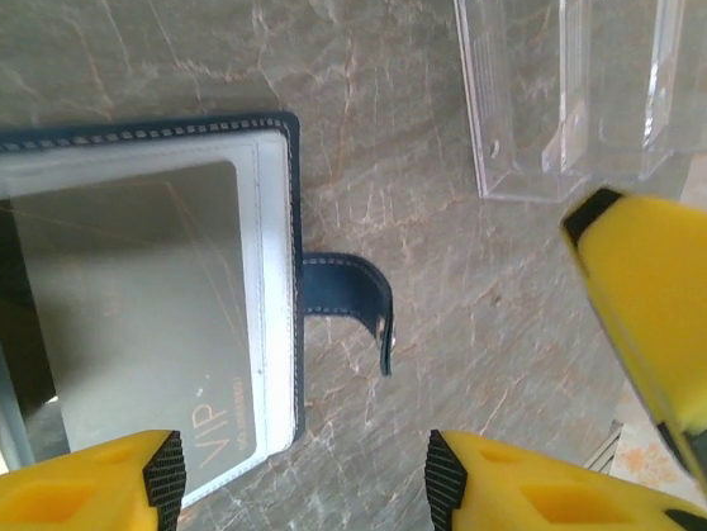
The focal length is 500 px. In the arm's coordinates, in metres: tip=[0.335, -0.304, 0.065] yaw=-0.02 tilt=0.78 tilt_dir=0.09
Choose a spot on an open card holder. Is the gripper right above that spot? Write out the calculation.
Open card holder: at (274, 217)
Going straight down, the gripper lands at: (186, 368)
Gap right in the picture ≈ 0.030 m
Gap up in the picture ≈ 0.033 m
Picture right, in the arm's axes = (cos(yaw), sin(yaw)) = (cos(-0.02), sin(-0.02)) = (1.000, -0.020)
Picture up, in the arm's axes = (-sin(yaw), cos(yaw)) = (0.020, 1.000)
Move = gap right * picture right + gap up * picture up = 0.030 * (1.000, -0.020) + 0.033 * (0.020, 1.000) = (0.031, 0.032) m
New position = tip + move = (0.335, -0.304) + (0.031, 0.032) = (0.366, -0.272) m
Length of the move = sqrt(0.031^2 + 0.032^2) = 0.045 m
Lined up (within 0.02 m)? 0.045 >= 0.02, so no
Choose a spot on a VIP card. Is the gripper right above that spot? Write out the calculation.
VIP card: at (140, 306)
Going straight down, the gripper lands at: (186, 368)
Gap right in the picture ≈ -0.009 m
Gap up in the picture ≈ 0.021 m
Picture right, in the arm's axes = (cos(yaw), sin(yaw)) = (cos(-0.02), sin(-0.02)) = (1.000, -0.020)
Picture up, in the arm's axes = (-sin(yaw), cos(yaw)) = (0.020, 1.000)
Move = gap right * picture right + gap up * picture up = -0.009 * (1.000, -0.020) + 0.021 * (0.020, 1.000) = (-0.009, 0.021) m
New position = tip + move = (0.335, -0.304) + (-0.009, 0.021) = (0.326, -0.283) m
Length of the move = sqrt((-0.009)^2 + 0.021^2) = 0.023 m
Lined up (within 0.02 m)? 0.023 >= 0.02, so no
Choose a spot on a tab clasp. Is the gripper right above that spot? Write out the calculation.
Tab clasp: at (349, 295)
Going straight down, the gripper lands at: (186, 368)
Gap right in the picture ≈ 0.064 m
Gap up in the picture ≈ -0.003 m
Picture right, in the arm's axes = (cos(yaw), sin(yaw)) = (cos(-0.02), sin(-0.02)) = (1.000, -0.020)
Picture up, in the arm's axes = (-sin(yaw), cos(yaw)) = (0.020, 1.000)
Move = gap right * picture right + gap up * picture up = 0.064 * (1.000, -0.020) + (-0.003) * (0.020, 1.000) = (0.064, -0.004) m
New position = tip + move = (0.335, -0.304) + (0.064, -0.004) = (0.399, -0.308) m
Length of the move = sqrt(0.064^2 + (-0.004)^2) = 0.064 m
Lined up (within 0.02 m)? 0.064 >= 0.02, so no
